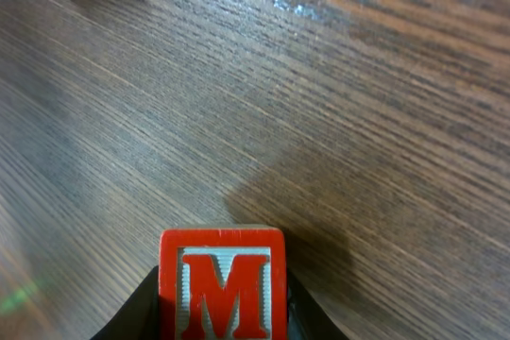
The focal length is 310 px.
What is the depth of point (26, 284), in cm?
21.5
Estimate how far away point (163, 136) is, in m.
0.112
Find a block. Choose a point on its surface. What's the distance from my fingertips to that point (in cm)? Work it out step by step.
Where the fingertips would meet: at (225, 281), depth ≈ 9.5 cm
Block: at (223, 284), depth ≈ 7.3 cm
Ahead = object depth − fingertip depth = 7.3 − 9.5 = -2.2 cm
Right of the fingertips ≈ 0.0 cm
Down from the fingertips ≈ -0.7 cm
Straight-line distance = √(ahead² + right² + down²) = √((-2.2)² + 0.0² + (-0.7)²) = 2.3 cm
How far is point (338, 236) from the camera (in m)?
0.088
